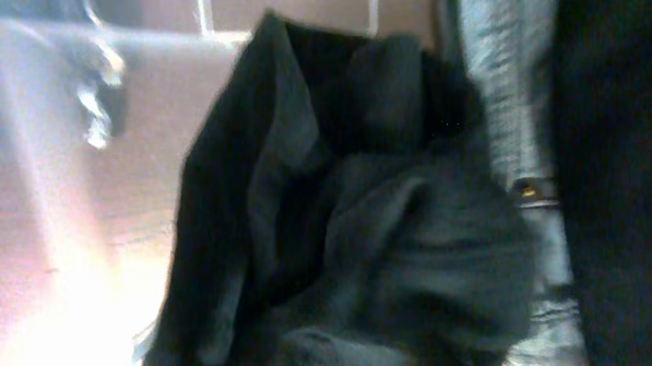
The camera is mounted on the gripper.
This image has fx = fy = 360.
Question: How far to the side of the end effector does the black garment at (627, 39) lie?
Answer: 0.074 m right.

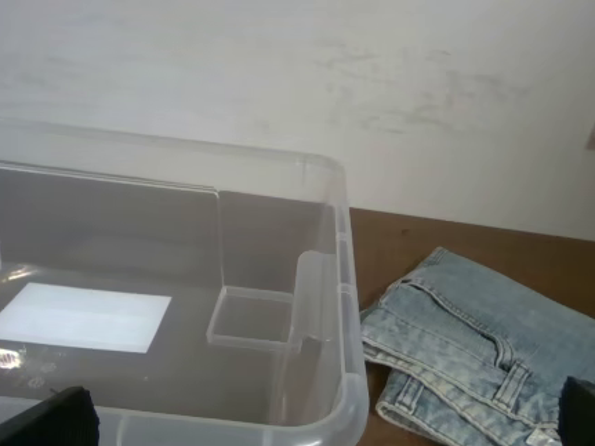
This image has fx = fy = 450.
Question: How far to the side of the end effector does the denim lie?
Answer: 0.135 m right.

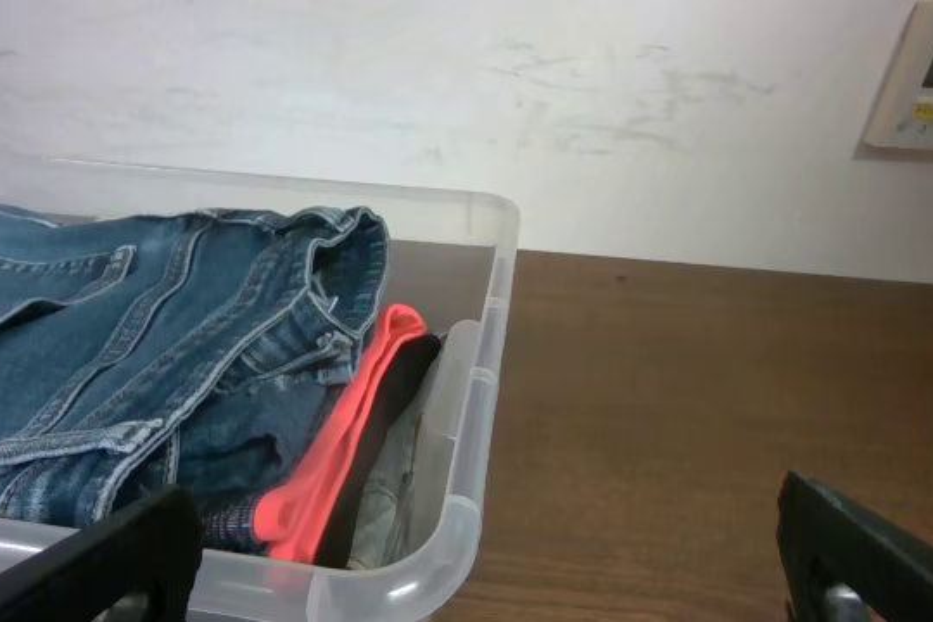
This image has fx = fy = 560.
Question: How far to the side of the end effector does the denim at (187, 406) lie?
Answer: 0.093 m left.

